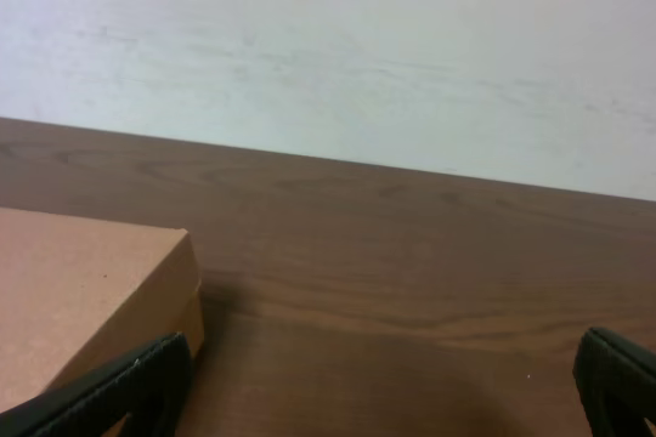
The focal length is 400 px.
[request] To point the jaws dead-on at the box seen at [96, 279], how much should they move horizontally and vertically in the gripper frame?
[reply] Left by 14.1 cm / down by 4.0 cm.
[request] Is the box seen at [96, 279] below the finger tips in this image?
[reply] No.
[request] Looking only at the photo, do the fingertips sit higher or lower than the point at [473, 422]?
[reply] Higher.
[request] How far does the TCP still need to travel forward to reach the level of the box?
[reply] 9.3 cm.
